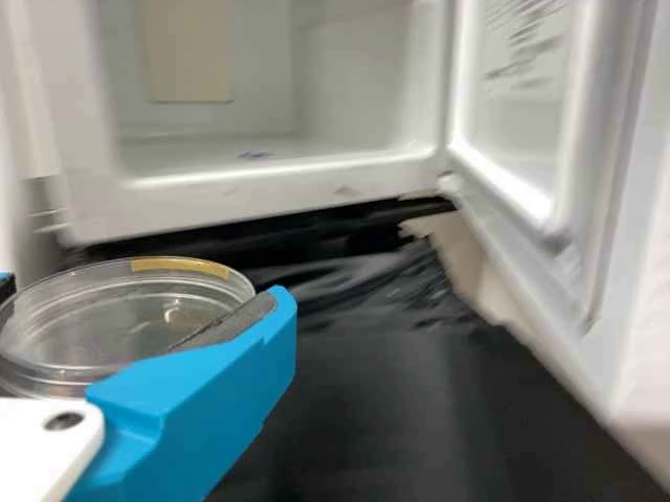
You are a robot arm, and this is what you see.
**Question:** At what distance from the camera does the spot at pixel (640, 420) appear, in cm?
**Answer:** 14.8cm

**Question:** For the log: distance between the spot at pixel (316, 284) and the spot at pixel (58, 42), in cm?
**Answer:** 22.7cm

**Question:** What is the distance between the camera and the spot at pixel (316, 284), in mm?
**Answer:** 372mm

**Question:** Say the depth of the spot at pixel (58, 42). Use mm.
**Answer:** 252mm

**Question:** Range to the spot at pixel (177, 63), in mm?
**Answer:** 547mm

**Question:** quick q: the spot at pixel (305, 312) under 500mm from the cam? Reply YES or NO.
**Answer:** YES

